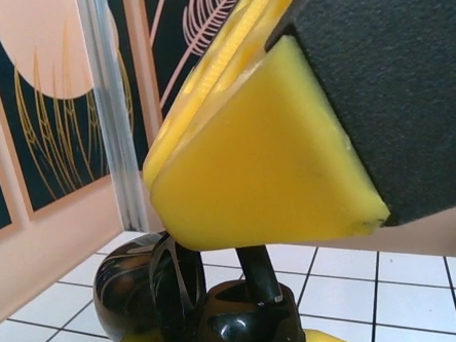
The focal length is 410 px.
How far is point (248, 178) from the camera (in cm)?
6.6
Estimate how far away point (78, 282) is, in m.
0.659
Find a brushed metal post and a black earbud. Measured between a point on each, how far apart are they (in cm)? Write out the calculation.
Brushed metal post: at (107, 78), depth ≈ 78.3 cm
Black earbud: at (261, 266), depth ≈ 8.1 cm
Offset across the image ≈ 36.9 cm
Depth offset = 78.3 - 8.1 = 70.2 cm
Straight-line distance = √(offset across the image² + depth offset²) = √(36.9² + 70.2²) = 79.3 cm
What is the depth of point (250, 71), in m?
0.061
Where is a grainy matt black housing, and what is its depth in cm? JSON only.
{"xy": [430, 78], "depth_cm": 5.9}
